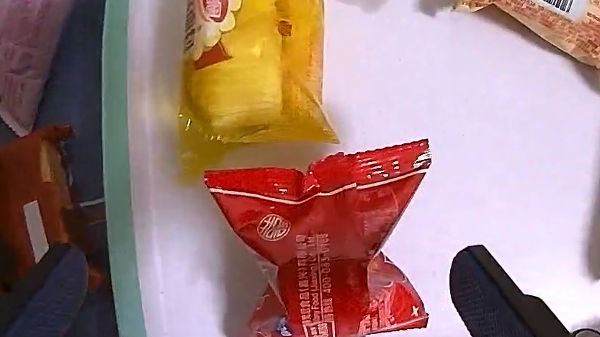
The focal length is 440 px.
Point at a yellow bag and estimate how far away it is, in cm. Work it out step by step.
Location: (255, 13)
Edge pixels: (185, 35), (322, 27)
Span in pixels = sqrt((322 - 185)^2 + (35 - 27)^2) = 137 px
Physical span ≈ 5.0 cm
Distance from the camera = focal length * physical span / span in pixels = 440 * 5.0 / 137 = 16.1 cm
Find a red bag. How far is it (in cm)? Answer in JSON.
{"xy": [319, 225], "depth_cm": 12.5}
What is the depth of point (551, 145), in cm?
16.5
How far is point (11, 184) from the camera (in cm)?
16.9
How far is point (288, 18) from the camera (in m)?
0.153
